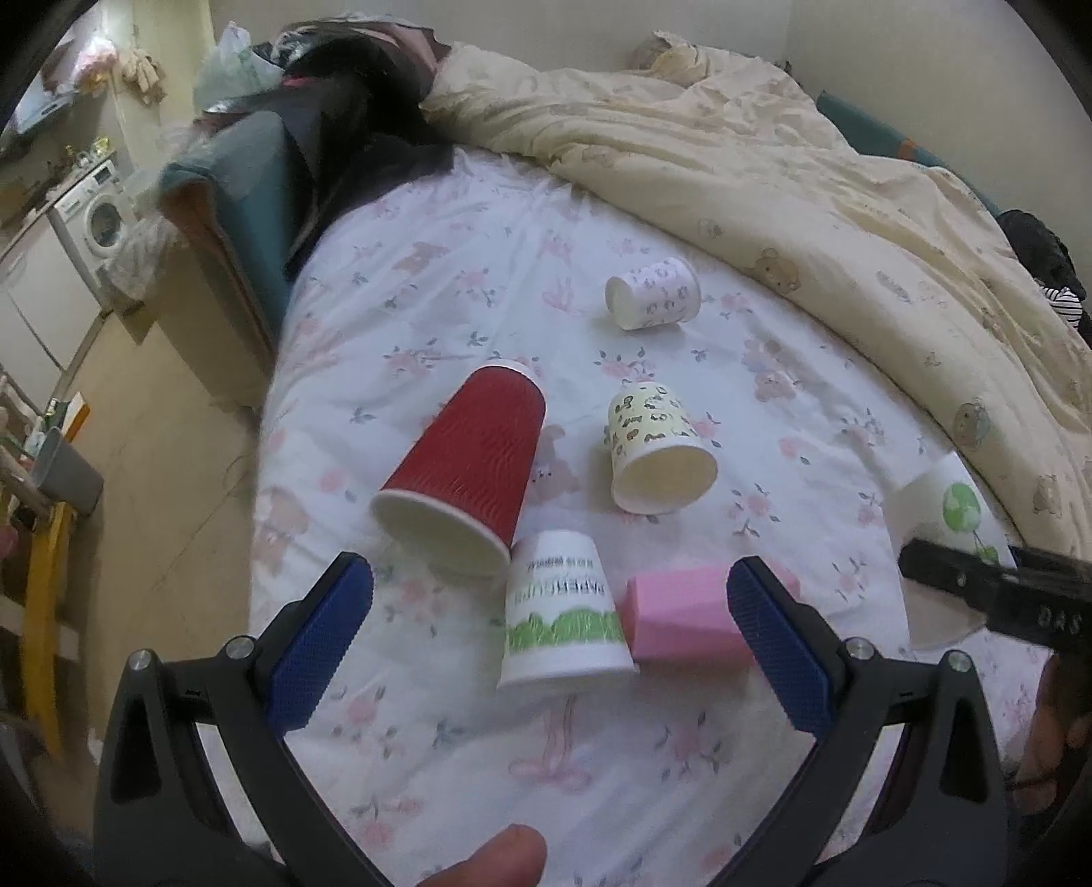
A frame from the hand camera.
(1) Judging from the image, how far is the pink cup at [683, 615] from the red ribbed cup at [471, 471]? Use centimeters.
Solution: 13.7
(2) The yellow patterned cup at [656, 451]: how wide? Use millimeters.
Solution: 61
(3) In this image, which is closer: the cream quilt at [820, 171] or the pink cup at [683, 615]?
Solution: pink cup
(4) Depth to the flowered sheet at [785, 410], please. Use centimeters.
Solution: 34.6
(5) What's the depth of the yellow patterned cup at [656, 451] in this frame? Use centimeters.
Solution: 23.9
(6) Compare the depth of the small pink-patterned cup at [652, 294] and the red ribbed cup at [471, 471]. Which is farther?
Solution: small pink-patterned cup
